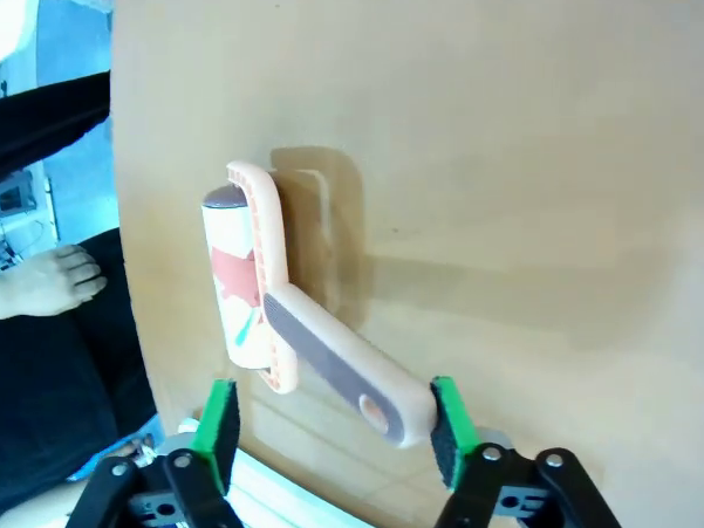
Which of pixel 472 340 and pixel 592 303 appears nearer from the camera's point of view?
pixel 592 303

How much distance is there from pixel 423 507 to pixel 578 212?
250 mm

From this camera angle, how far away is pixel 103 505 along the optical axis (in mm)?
80

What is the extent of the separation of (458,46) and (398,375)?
0.138 m

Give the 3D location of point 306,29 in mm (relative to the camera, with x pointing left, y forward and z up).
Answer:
(24, 199, 123)

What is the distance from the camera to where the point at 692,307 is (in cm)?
14.4

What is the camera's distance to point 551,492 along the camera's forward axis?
9.0cm

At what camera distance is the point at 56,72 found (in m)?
1.756

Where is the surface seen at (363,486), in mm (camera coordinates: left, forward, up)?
(-10, 320, -185)

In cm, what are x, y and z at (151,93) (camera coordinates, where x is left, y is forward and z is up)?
(15.5, 28.6, 13.3)

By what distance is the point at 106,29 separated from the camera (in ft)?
4.759

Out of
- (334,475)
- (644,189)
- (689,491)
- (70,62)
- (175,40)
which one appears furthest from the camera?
(70,62)

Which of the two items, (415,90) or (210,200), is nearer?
(415,90)

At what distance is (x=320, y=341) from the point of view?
0.175m

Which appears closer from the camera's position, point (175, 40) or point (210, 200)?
point (210, 200)

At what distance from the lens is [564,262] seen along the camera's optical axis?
17.4cm

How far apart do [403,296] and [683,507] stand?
22.5 centimetres

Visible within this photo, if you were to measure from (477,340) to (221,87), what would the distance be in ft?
0.701

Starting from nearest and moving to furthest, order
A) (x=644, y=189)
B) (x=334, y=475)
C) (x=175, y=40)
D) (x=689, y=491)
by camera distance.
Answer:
(x=644, y=189) → (x=689, y=491) → (x=175, y=40) → (x=334, y=475)

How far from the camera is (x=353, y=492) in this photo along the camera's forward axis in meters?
0.334

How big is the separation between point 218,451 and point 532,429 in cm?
17.8

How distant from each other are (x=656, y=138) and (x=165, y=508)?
21.1cm

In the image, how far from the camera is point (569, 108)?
0.487 feet
